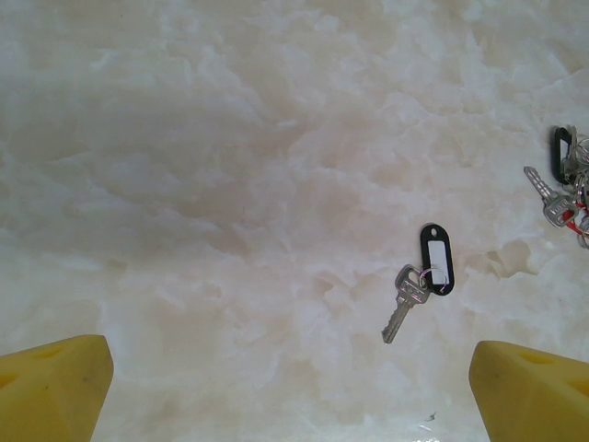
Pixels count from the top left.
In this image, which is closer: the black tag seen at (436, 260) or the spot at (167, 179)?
The spot at (167, 179).
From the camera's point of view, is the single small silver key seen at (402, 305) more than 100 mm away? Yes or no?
Yes.
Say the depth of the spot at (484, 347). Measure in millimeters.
~89 mm.
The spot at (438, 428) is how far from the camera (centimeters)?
~23 cm.
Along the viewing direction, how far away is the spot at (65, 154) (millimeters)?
~202 mm.
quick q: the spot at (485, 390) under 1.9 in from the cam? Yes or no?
No.
